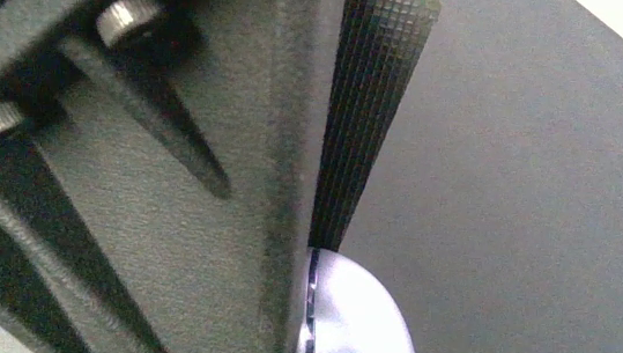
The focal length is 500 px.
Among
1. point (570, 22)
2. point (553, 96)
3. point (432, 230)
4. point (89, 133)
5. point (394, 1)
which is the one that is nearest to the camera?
point (89, 133)

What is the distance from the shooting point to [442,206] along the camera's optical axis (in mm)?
405

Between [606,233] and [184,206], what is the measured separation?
1.469ft

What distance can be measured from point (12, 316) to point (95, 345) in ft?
0.038

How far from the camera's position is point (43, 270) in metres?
0.063

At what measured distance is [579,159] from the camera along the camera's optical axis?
1.511 ft

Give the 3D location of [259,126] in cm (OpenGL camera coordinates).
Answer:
(-0.6, 0.5, -5.3)

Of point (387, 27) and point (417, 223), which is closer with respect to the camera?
point (387, 27)

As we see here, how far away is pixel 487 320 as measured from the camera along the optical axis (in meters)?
0.364

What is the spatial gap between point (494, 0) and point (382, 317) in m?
0.551

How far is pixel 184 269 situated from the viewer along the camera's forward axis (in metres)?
0.063

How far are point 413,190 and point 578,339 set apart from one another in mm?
155

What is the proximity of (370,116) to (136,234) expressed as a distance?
0.043 metres

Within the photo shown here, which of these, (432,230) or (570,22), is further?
(570,22)

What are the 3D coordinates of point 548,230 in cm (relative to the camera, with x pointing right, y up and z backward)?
(18.8, -4.3, -41.4)

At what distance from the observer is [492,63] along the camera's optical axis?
1.652ft

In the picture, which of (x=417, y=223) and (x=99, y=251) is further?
(x=417, y=223)

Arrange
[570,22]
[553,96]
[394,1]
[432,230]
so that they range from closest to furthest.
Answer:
1. [394,1]
2. [432,230]
3. [553,96]
4. [570,22]

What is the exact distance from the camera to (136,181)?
5.9cm

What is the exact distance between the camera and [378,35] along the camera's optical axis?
0.083m

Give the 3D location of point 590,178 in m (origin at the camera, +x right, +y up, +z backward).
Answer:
(0.242, -0.002, -0.451)

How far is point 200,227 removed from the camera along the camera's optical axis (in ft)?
0.197

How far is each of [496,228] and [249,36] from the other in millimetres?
389
